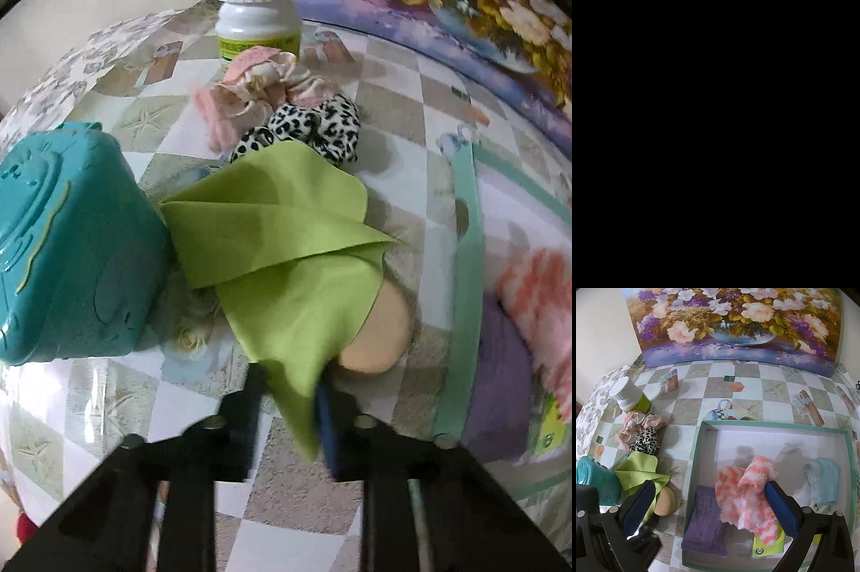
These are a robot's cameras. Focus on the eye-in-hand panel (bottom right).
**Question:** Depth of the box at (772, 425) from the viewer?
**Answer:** The distance between the lens and the box at (772, 425) is 8.0 in.

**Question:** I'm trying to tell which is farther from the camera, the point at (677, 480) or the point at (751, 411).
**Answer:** Checking the point at (677, 480) against the point at (751, 411), the farther from the camera turns out to be the point at (751, 411).

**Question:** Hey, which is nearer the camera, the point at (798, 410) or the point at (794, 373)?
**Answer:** Between the point at (798, 410) and the point at (794, 373), the one more in the foreground is the point at (798, 410).

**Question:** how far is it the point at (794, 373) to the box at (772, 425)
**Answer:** In the real scene, the point at (794, 373) and the box at (772, 425) are separated by 8.0 in, point to point.

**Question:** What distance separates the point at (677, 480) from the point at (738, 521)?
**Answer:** Measured in 3D, the distance from the point at (677, 480) to the point at (738, 521) is 4.8 in.

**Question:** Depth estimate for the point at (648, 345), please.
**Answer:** The picture puts the point at (648, 345) at a depth of 12.3 in.

